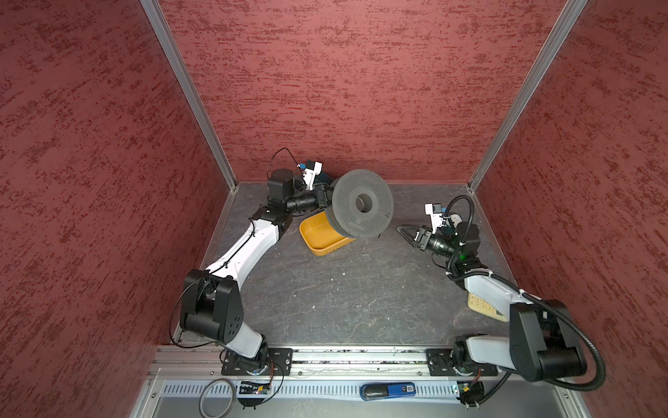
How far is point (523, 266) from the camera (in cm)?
93.6
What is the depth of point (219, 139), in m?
1.088
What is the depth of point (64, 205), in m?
0.513
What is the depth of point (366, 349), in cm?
79.5
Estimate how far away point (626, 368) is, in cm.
59.8
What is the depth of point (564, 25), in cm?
73.8
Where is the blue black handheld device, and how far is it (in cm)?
(367, 391), 66.8 cm
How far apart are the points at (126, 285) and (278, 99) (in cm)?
74.3
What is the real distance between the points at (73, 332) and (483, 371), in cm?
103.5
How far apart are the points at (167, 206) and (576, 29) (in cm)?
133.5
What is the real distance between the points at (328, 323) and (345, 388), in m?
0.186
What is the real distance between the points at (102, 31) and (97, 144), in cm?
27.0
